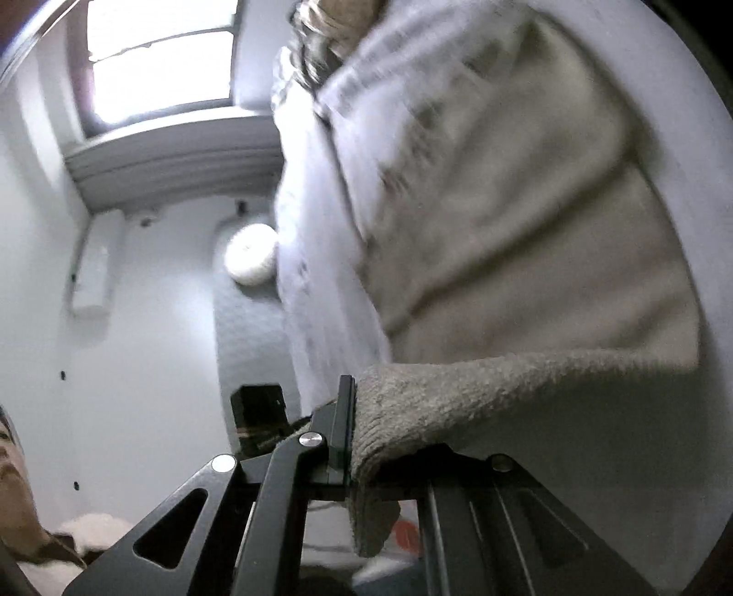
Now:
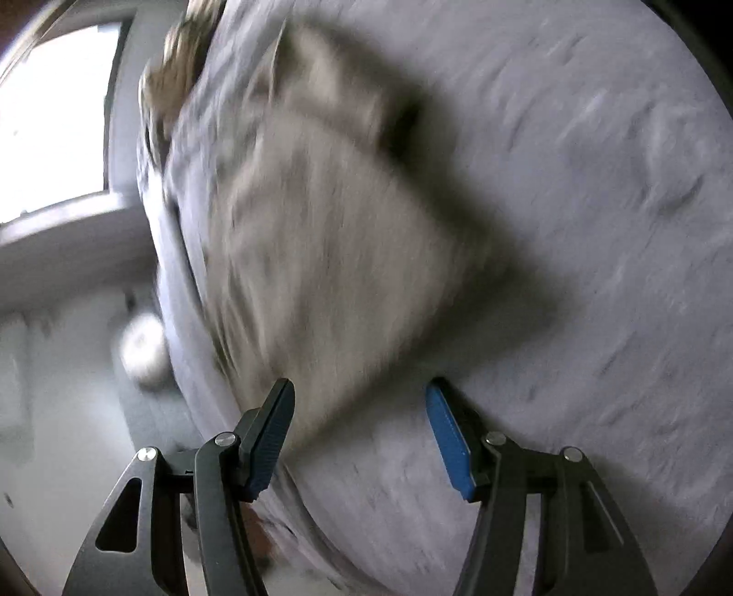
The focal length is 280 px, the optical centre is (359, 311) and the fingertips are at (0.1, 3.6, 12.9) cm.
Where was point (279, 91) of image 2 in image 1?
[521, 64]
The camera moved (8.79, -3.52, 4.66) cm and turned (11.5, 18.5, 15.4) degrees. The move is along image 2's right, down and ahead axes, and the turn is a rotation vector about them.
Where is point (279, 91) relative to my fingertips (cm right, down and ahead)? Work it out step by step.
In image 1: (521, 64)
Lens distortion: too large to triangulate
Estimated depth ≈ 15.3 cm
Right of the camera ≈ -5.9 cm
Down from the camera ≈ -16.3 cm
From the fingertips = (right, down, depth) − fingertips = (-5.9, -16.3, 15.3) − (0.1, 3.6, 12.9) = (-6.0, -19.9, 2.4) cm
Between the fingers? no
